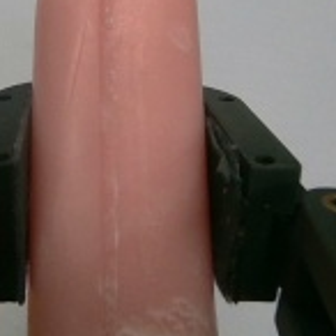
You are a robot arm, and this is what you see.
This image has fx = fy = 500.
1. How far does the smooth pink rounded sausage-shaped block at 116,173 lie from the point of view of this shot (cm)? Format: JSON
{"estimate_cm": 8.5}
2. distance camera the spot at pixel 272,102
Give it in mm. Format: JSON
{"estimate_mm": 254}
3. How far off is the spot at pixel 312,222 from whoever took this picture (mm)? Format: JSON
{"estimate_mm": 78}
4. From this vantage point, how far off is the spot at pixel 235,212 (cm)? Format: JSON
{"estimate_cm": 8.5}
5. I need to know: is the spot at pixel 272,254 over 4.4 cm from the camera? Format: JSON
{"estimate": true}
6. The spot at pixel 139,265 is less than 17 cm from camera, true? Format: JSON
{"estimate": true}
